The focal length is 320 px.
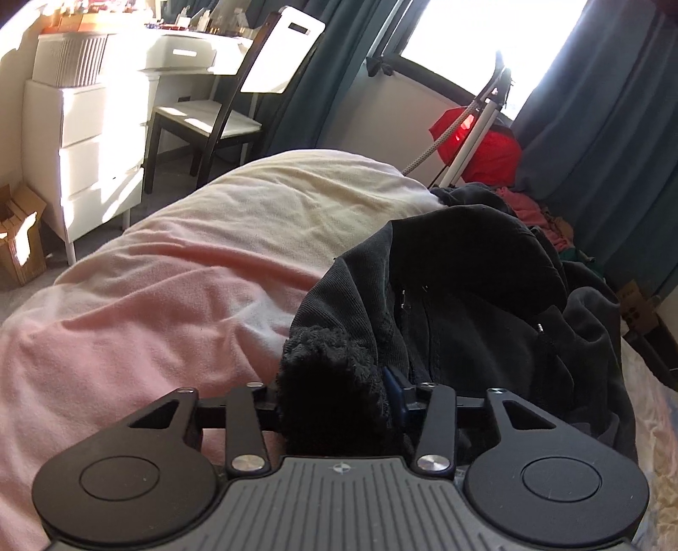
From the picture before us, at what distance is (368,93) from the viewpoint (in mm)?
1530

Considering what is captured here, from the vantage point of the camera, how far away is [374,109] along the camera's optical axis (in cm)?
156.2

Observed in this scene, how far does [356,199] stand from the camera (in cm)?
39.3

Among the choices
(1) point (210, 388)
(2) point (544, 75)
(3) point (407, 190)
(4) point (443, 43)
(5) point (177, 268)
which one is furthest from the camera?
(4) point (443, 43)

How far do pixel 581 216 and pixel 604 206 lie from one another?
170mm

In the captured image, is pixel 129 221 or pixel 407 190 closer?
pixel 407 190

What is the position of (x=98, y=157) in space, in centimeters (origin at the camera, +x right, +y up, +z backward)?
(-75.2, 41.5, -67.3)

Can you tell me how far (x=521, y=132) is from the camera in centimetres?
124.6

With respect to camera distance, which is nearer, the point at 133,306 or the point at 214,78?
the point at 133,306

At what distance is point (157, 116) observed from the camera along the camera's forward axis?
1.012 metres

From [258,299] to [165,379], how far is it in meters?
0.090

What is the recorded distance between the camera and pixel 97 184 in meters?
0.730

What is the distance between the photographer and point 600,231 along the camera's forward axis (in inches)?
51.43

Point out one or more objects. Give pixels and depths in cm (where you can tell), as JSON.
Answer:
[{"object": "black garment", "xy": [466, 305]}, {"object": "cardboard box", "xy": [21, 241]}, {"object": "red bag", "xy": [496, 157], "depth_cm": 111.7}]

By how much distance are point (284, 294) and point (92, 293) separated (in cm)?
15.2

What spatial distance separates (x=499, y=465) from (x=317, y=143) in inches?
69.26

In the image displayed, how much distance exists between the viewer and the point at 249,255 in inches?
9.49

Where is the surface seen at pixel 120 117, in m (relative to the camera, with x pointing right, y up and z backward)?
(-0.684, 0.540, -0.665)
